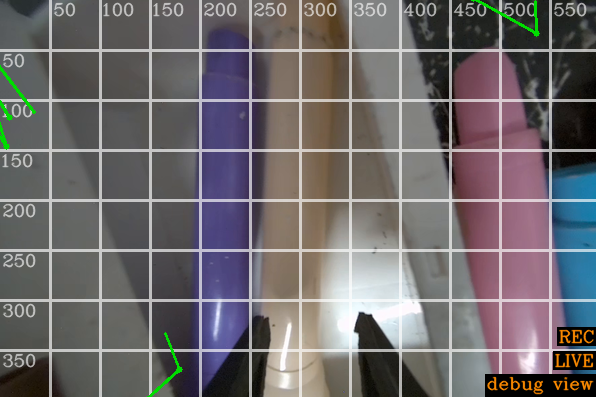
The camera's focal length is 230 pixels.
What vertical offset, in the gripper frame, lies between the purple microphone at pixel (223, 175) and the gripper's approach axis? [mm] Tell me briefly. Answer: The purple microphone at pixel (223, 175) is 44 millimetres up.
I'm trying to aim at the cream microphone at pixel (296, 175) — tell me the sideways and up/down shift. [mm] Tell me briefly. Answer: Translate 9 millimetres left and 51 millimetres up.
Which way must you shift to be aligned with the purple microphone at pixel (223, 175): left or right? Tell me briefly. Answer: Left.
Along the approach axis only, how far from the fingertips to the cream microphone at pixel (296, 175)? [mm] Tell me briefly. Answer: The cream microphone at pixel (296, 175): 33 millimetres.
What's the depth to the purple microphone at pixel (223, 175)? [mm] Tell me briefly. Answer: Its depth is about 122 millimetres.
